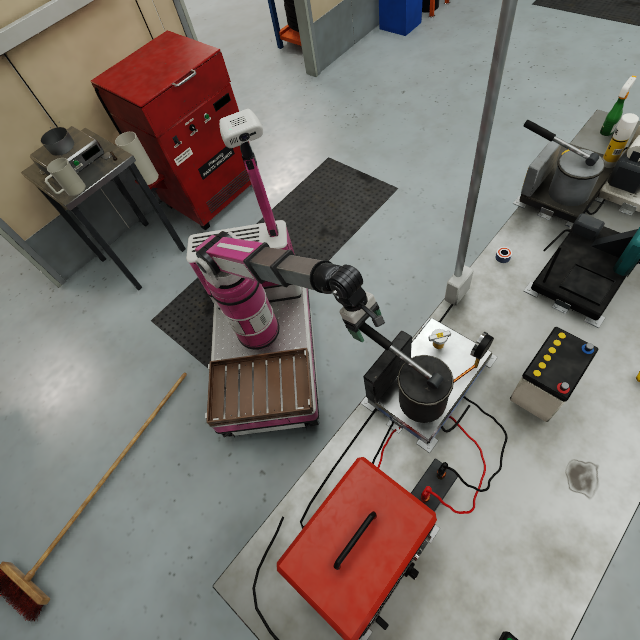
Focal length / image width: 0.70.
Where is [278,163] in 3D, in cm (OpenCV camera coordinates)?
(-32.3, -121.9, 353.0)

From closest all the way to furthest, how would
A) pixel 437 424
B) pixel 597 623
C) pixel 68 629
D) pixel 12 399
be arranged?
pixel 437 424, pixel 597 623, pixel 68 629, pixel 12 399

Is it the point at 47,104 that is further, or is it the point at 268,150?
the point at 268,150

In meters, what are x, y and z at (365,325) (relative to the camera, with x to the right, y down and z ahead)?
(0.132, 0.016, 1.317)

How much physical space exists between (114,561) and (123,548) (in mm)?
64

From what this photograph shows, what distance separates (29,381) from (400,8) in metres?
4.23

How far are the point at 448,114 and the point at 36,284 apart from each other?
3326 millimetres

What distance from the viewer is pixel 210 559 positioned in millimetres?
2122

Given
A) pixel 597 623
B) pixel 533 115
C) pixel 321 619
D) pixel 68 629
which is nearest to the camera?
pixel 321 619

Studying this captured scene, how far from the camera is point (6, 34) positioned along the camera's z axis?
88.23 inches

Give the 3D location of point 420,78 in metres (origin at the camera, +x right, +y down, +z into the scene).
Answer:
(0.852, -2.047, 3.841)

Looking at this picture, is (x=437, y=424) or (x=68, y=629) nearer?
(x=437, y=424)

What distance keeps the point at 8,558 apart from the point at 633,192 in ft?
10.71

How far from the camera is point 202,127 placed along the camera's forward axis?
2768 millimetres

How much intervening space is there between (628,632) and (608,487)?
38.17 inches

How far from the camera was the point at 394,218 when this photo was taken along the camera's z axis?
120.56 inches

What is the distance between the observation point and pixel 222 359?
7.605 feet

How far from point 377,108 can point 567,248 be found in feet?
8.39

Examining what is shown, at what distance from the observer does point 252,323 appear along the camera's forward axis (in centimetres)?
215.1

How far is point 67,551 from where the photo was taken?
223.3 cm

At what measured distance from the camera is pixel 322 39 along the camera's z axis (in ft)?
12.85

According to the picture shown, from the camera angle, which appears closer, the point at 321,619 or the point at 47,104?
the point at 321,619

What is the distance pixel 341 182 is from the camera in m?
3.31
